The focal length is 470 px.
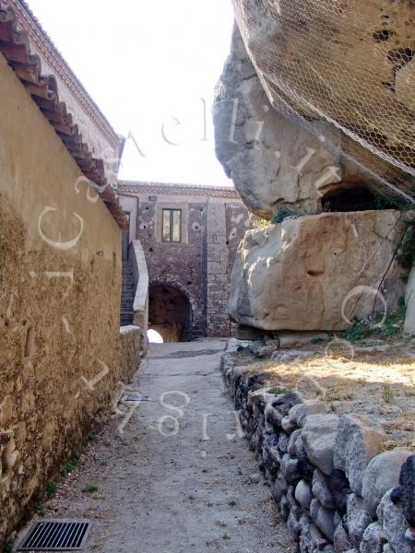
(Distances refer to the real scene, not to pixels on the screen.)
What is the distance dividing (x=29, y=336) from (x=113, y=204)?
3051 millimetres

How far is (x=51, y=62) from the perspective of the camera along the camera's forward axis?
41.1ft

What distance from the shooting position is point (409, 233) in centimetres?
748

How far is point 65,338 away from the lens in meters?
4.23

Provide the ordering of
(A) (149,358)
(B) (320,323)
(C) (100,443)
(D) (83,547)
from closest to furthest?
(D) (83,547), (C) (100,443), (B) (320,323), (A) (149,358)

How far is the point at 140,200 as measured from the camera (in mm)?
18812

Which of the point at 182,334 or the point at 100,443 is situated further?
the point at 182,334

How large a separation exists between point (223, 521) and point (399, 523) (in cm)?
207

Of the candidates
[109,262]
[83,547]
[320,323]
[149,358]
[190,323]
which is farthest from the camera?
[190,323]

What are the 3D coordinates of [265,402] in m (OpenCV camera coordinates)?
(0.51, 1.11, 4.20)

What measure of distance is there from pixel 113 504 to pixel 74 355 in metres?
1.44

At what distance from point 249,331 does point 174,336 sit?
12313 mm

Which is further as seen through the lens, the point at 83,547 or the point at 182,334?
the point at 182,334

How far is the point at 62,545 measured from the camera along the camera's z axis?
2.95 m

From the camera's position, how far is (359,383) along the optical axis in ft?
13.9

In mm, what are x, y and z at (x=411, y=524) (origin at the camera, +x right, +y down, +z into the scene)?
(660, 803, 1533)

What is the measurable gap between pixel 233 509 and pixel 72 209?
9.64ft

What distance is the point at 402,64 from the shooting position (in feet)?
19.3

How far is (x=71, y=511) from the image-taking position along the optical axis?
3.49 m

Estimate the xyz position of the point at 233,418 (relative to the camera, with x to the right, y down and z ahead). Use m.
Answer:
(0.34, 1.84, 6.14)

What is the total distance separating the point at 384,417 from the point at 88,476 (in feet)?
8.71

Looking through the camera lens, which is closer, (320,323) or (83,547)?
(83,547)

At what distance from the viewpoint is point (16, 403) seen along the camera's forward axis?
3008 mm
